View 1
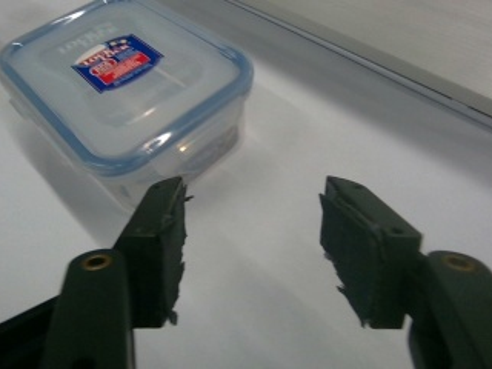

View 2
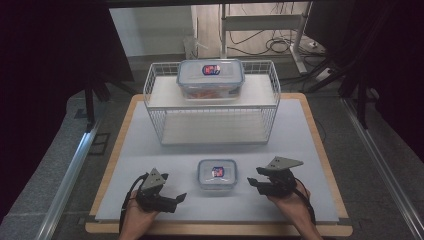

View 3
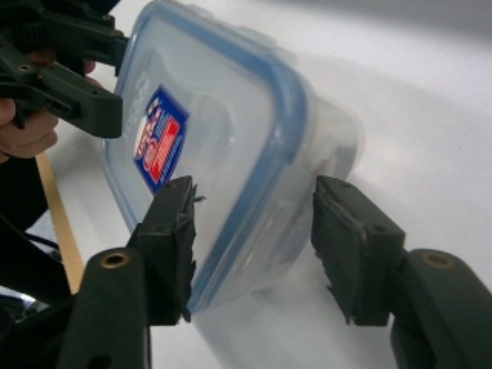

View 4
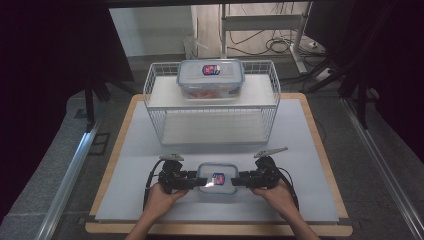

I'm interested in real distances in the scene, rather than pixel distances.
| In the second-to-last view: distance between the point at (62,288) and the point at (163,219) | 22.7 in |
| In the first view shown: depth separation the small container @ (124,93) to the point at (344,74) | 3.2 in |
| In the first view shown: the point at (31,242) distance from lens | 6.5 in |
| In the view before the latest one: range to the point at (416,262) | 2.7 in |
